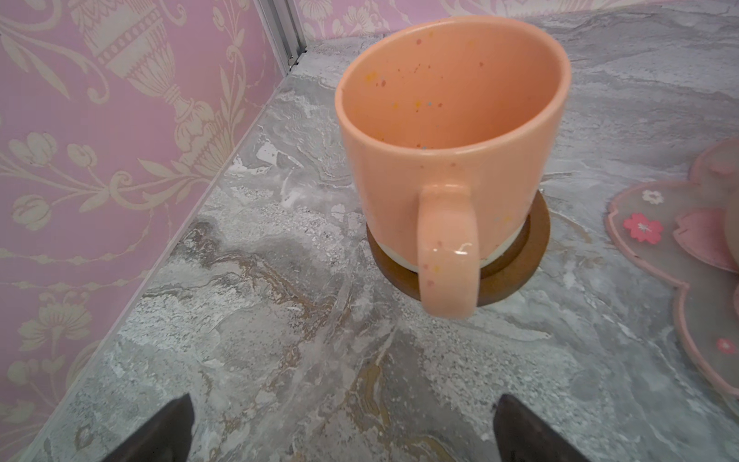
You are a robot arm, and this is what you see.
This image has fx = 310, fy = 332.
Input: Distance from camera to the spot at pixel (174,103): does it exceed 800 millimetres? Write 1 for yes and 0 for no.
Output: 0
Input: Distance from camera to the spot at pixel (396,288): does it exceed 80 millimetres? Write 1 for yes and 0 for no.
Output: 1
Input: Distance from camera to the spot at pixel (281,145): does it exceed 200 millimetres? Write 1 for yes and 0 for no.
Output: 1
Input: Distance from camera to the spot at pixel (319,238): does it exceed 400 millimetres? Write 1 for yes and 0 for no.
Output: 0
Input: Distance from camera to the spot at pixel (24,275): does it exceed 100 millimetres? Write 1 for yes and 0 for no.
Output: 1
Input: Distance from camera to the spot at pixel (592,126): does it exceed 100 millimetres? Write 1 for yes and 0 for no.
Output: 1
